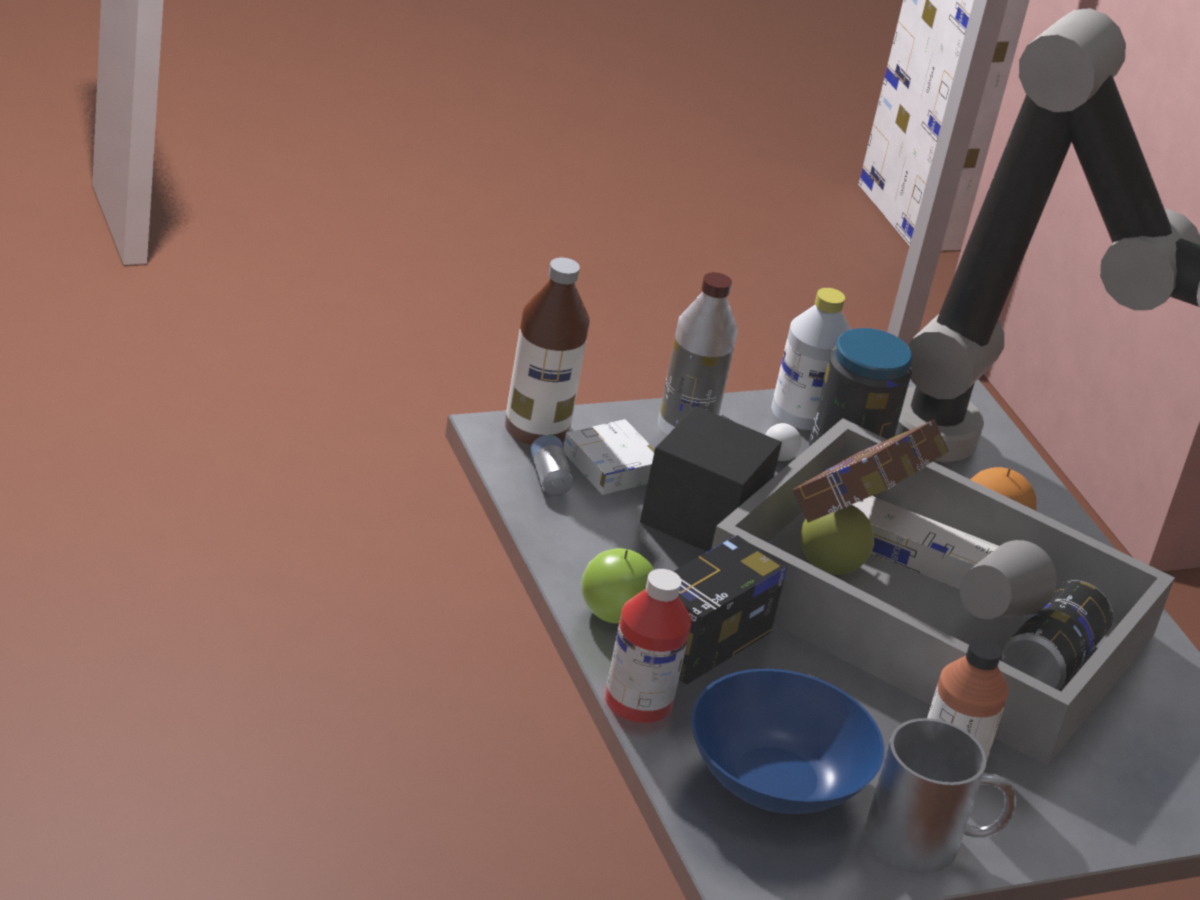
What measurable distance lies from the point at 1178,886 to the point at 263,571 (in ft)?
4.265

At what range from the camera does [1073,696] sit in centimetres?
233.4

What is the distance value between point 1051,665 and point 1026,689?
8.1 cm

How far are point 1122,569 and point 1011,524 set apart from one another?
0.122 meters

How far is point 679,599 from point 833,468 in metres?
0.297

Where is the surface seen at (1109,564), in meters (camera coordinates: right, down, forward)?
(0.507, 0.114, 2.534)

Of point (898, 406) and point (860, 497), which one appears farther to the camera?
point (898, 406)

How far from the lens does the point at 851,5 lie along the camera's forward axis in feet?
17.693

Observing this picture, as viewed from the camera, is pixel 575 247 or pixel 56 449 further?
pixel 575 247

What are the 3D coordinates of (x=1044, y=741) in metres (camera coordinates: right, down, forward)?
(0.411, 0.270, 2.355)

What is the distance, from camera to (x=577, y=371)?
262.7cm

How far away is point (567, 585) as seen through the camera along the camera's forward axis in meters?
2.475

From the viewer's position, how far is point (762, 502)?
2.511 meters

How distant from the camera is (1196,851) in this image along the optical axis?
230.0cm

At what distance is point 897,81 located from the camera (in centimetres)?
456.0

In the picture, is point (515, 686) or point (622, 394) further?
point (622, 394)

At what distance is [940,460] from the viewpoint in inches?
108.17
